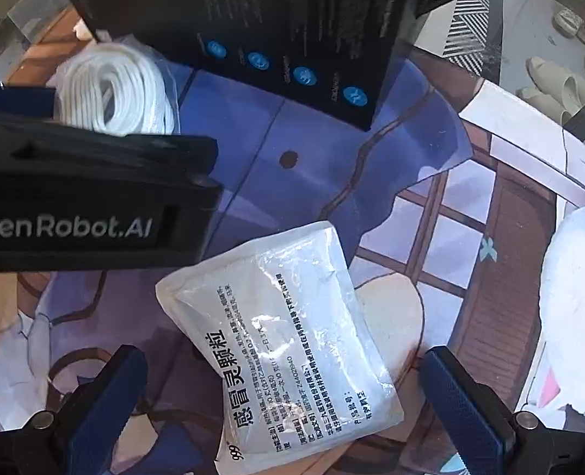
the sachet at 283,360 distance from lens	11 cm
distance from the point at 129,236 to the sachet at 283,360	7 cm
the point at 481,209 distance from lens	13 cm
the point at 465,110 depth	14 cm
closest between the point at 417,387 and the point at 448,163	the point at 417,387
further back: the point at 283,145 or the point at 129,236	the point at 283,145
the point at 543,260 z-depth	12 cm
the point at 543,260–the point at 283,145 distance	13 cm
